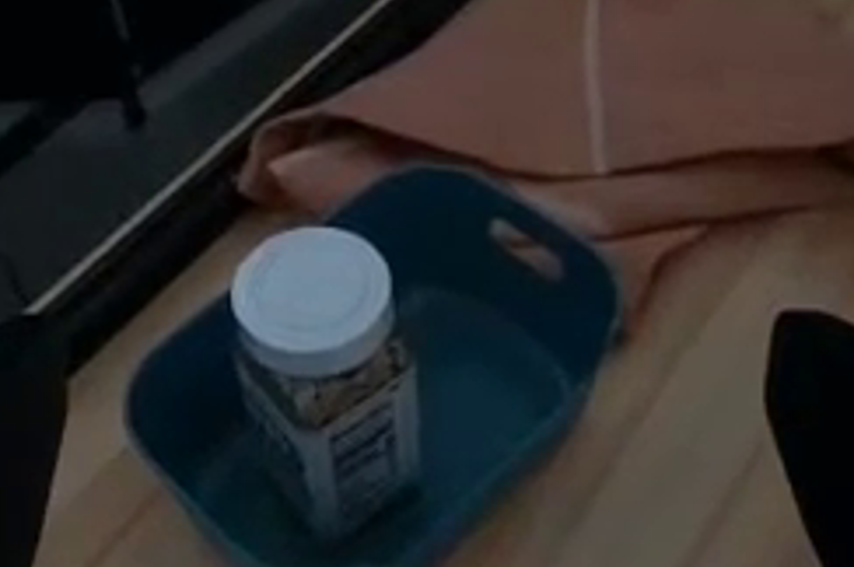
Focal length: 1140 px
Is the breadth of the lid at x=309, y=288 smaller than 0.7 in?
no
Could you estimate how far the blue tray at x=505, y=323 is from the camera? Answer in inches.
16.7 in
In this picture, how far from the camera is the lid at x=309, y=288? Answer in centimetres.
31.5 cm
